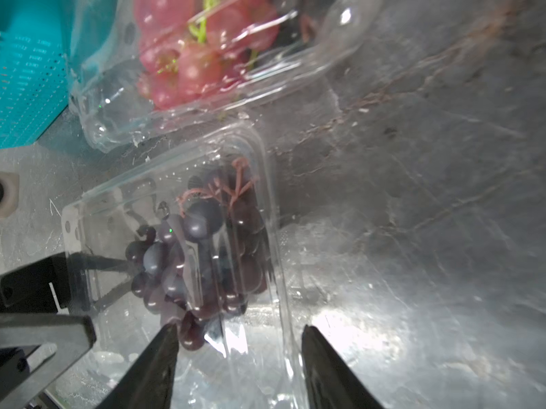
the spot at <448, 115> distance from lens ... 11.7 cm
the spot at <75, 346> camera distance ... 10.2 cm
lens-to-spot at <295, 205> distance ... 15.0 cm
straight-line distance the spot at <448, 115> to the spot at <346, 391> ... 11.6 cm
